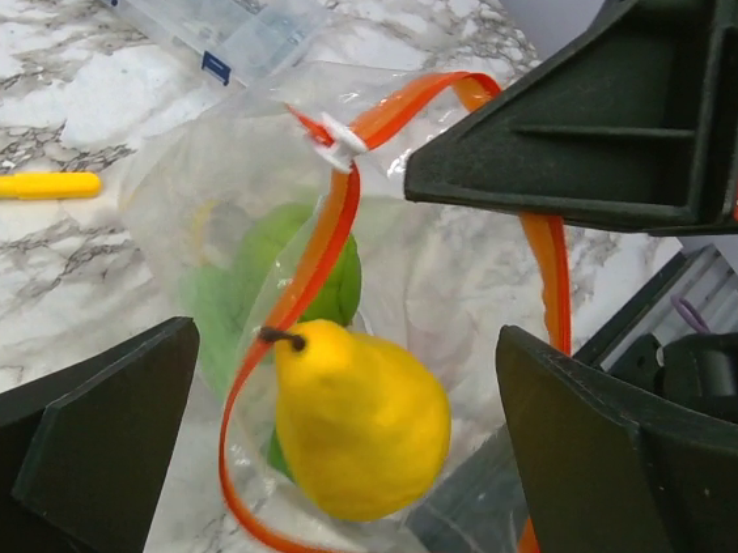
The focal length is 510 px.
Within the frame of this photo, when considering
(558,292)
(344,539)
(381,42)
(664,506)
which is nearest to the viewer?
(664,506)

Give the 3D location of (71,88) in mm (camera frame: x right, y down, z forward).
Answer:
(-252, -159, 426)

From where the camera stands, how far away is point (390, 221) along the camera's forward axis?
50.6 centimetres

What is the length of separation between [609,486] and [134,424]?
93 mm

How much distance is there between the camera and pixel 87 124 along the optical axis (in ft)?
1.38

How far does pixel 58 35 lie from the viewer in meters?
0.44

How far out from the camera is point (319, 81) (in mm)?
535

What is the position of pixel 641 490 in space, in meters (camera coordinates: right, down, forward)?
(0.038, 0.030, 0.071)

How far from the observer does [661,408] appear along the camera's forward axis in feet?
0.29

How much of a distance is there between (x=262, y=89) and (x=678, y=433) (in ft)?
1.53

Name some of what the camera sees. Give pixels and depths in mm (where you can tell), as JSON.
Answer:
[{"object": "yellow screwdriver", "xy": [33, 186], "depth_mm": 371}, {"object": "yellow pear", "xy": [360, 417]}]

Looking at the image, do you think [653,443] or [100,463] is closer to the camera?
[653,443]

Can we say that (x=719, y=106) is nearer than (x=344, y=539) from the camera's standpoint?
Yes

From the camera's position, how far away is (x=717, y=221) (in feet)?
0.44

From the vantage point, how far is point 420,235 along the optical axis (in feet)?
1.69

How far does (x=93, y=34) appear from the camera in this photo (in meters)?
0.45

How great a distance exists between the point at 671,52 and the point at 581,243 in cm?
48.3

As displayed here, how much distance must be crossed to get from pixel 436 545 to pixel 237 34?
475 millimetres
